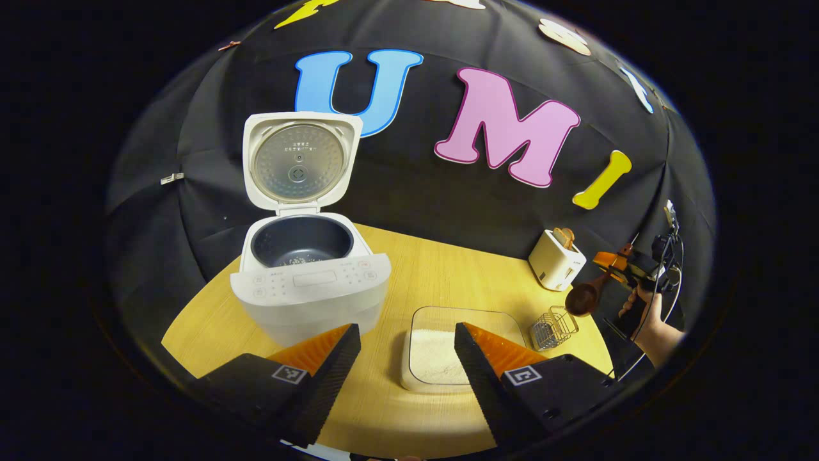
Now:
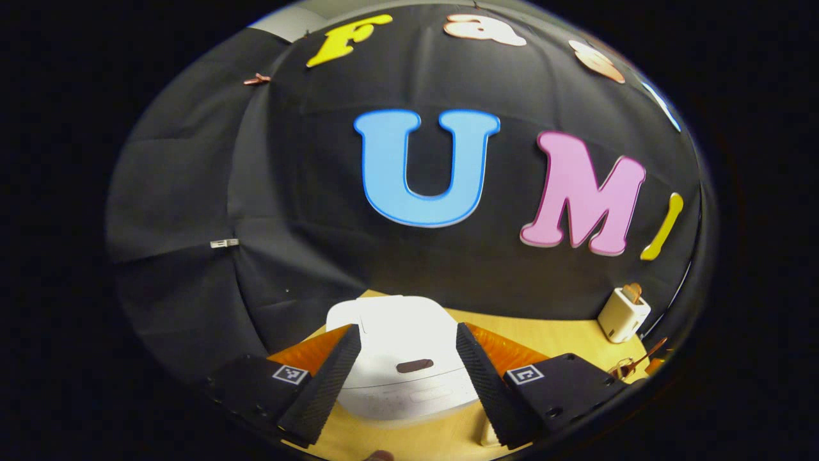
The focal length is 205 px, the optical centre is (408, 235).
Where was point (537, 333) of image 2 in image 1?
[462, 264]
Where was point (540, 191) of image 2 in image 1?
[455, 113]
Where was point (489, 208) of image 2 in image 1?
[407, 126]
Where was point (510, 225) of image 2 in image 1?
[423, 142]
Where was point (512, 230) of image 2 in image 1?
[429, 146]
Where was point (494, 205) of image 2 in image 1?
[413, 125]
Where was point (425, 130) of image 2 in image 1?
[355, 64]
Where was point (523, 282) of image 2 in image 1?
[440, 202]
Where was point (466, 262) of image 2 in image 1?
[382, 178]
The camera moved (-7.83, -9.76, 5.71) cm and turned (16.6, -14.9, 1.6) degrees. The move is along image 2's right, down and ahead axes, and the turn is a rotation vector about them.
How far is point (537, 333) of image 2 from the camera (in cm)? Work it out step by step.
Same point in image 1: (462, 264)
Lens distortion: too large to triangulate
Depth by eye: about 50.7 cm
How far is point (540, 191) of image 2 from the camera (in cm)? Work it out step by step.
Same point in image 1: (455, 113)
Lens distortion: too large to triangulate
Depth by eye: about 37.3 cm
